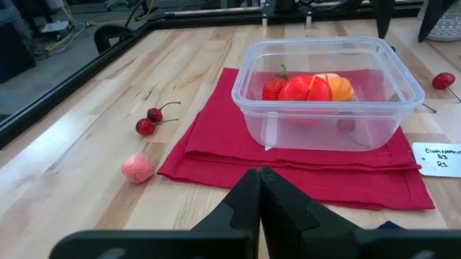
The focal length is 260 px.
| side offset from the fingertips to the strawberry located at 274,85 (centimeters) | 4.3 to the right |
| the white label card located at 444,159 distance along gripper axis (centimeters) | 13.8 |
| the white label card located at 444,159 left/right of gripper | right |
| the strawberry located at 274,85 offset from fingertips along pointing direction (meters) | 0.248 |
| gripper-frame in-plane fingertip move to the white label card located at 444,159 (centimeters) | 20.0 to the right and 5.7 down |
